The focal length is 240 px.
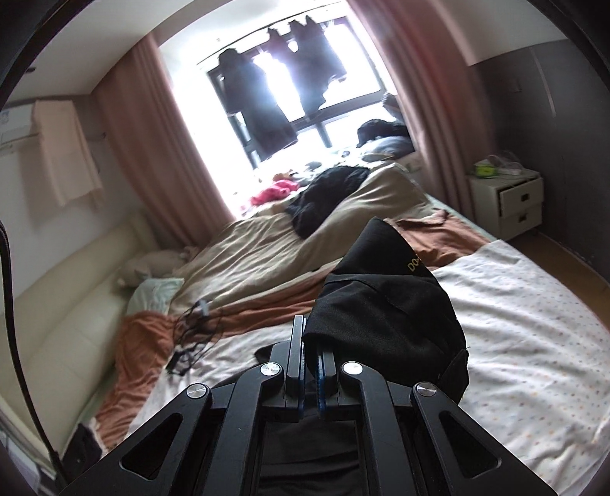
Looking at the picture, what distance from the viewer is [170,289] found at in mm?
1060

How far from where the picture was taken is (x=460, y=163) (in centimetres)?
110.2

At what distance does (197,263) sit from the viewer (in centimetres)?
125.5

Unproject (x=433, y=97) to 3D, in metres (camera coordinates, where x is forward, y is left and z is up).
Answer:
(0.977, -0.697, 0.840)

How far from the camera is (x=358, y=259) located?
0.467ft

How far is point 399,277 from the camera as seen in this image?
13.3 cm

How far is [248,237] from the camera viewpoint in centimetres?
136.0

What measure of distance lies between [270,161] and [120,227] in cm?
137.5

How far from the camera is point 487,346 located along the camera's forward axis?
1.110ft

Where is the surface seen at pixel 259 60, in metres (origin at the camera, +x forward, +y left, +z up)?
(1.595, 0.404, 1.657)

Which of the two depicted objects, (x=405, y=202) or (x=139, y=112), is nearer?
(x=405, y=202)

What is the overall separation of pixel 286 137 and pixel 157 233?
1233 millimetres

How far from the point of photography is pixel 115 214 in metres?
1.407

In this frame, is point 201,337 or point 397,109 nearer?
point 201,337

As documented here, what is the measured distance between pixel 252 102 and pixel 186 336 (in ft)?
5.241

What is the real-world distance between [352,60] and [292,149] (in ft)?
3.597

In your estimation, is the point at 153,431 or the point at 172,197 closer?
the point at 153,431

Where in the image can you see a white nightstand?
[509,201]
